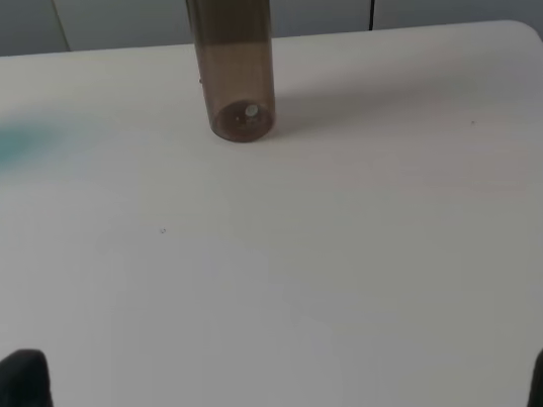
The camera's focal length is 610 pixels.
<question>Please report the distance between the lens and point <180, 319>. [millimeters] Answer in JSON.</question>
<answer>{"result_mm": 409}</answer>
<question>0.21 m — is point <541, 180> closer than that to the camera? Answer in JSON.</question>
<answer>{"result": false}</answer>
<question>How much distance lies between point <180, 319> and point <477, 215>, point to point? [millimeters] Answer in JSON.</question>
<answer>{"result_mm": 230}</answer>
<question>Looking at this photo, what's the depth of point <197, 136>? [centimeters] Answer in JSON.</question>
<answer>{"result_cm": 53.1}</answer>
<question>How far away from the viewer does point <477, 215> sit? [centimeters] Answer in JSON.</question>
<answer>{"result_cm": 46.0}</answer>
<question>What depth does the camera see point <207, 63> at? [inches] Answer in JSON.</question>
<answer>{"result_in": 18.6}</answer>
